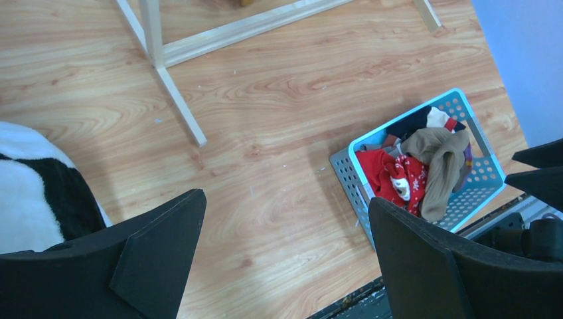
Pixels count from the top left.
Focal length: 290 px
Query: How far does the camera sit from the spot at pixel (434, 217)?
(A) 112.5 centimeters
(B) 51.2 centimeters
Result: B
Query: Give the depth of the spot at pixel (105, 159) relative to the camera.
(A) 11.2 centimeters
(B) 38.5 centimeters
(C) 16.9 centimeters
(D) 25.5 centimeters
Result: B
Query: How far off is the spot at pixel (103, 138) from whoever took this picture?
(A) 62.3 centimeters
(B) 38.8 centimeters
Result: B
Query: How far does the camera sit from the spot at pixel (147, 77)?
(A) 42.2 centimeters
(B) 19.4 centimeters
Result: A
